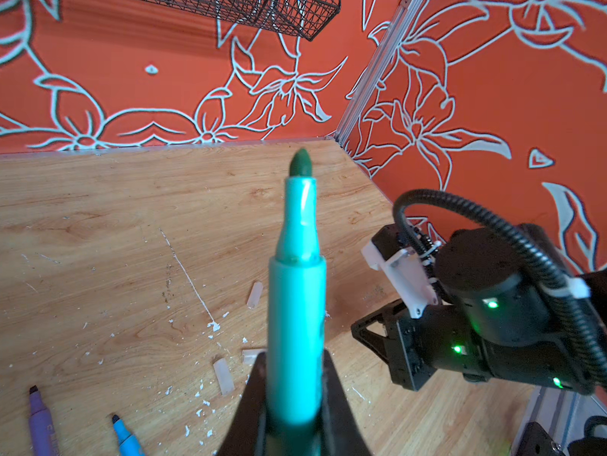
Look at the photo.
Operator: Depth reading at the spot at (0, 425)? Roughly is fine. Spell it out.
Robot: twenty-two centimetres
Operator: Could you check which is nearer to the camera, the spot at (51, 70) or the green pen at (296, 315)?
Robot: the green pen at (296, 315)
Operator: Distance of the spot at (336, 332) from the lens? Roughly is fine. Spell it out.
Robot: forty-two centimetres
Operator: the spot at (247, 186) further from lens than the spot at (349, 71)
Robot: no
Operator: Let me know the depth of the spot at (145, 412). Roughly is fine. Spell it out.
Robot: twenty-seven centimetres
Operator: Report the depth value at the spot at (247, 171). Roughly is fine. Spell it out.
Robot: fifty-seven centimetres
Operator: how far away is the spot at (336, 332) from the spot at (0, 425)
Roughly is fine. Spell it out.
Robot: thirty-eight centimetres
